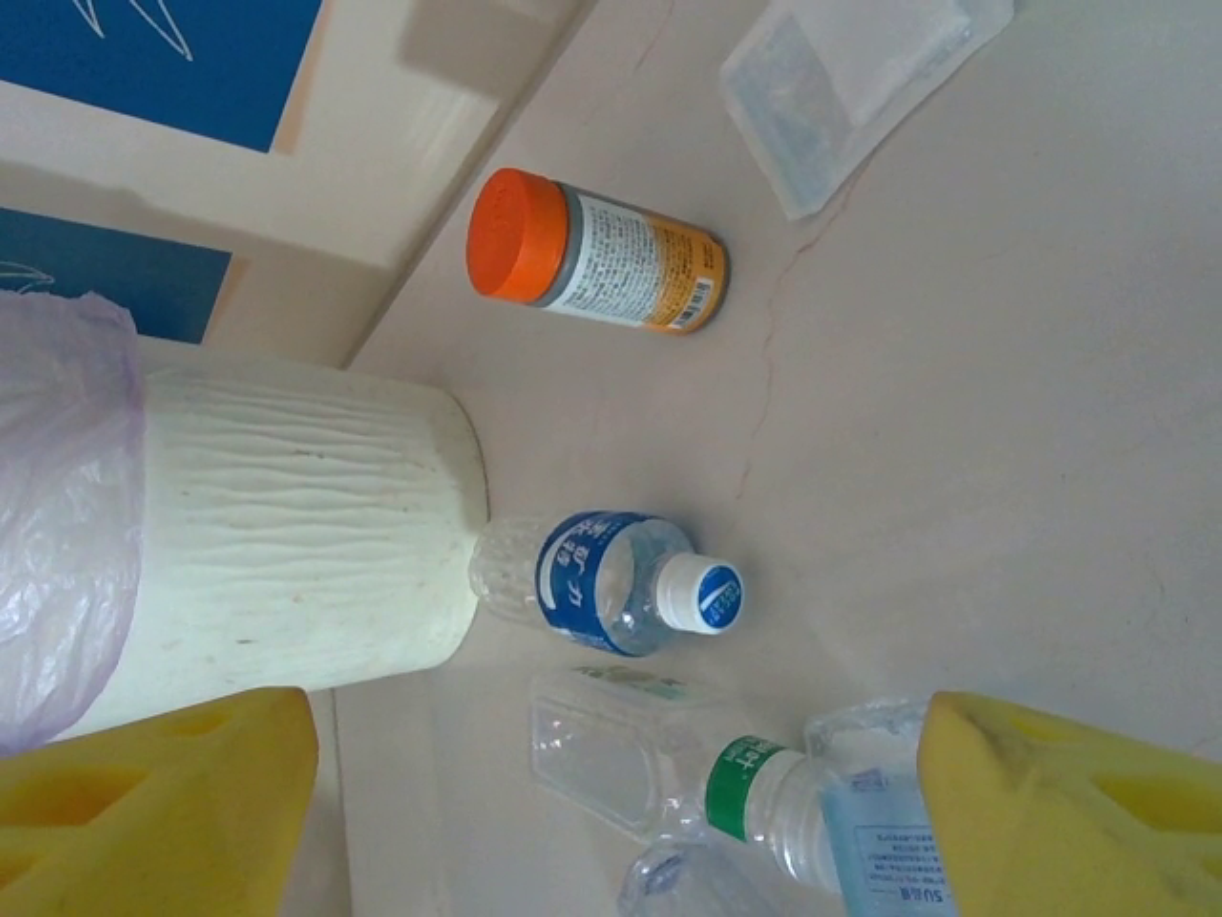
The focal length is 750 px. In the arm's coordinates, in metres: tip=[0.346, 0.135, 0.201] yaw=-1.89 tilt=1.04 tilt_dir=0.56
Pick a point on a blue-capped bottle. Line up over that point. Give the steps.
Blue-capped bottle: at (617, 581)
Spot straight below the gripper: (1154, 627)
Gap right in the image ~ -0.175 m
Gap up in the image ~ 0.006 m
Image right, in the arm's axes = (cos(yaw), sin(yaw)) = (cos(-1.89), sin(-1.89)) = (-0.314, -0.949)
Image up, in the arm's axes = (-sin(yaw), cos(yaw)) = (0.949, -0.314)
Move = gap right * image right + gap up * image up = -0.175 * (-0.314, -0.949) + 0.006 * (0.949, -0.314) = (0.061, 0.164) m
New position = tip + move = (0.346, 0.135) + (0.061, 0.164) = (0.407, 0.299) m
Length of the move = sqrt(0.061**2 + 0.164**2) = 0.175 m
Already lined up (within 0.02 m)? 0.175 >= 0.02, so no
